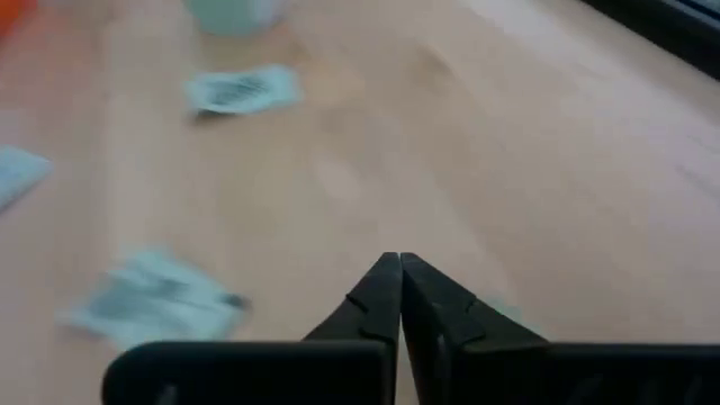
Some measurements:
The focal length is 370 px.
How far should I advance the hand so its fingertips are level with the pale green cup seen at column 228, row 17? About 154 millimeters
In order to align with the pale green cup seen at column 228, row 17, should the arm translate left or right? Left
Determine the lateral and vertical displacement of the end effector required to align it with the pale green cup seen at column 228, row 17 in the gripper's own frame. Left by 93 millimeters, up by 85 millimeters
